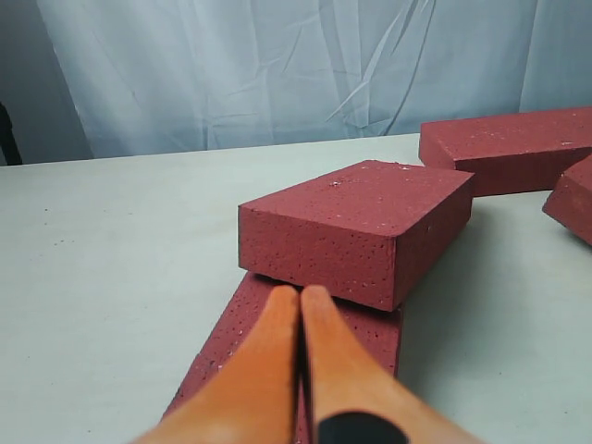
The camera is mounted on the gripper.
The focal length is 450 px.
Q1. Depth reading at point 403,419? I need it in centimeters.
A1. 6.3 cm.

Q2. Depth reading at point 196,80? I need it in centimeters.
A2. 69.4 cm.

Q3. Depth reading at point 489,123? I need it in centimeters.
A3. 59.0 cm.

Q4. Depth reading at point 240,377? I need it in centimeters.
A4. 7.5 cm.

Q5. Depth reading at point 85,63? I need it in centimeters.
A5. 68.2 cm.

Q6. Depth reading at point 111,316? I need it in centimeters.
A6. 39.3 cm.

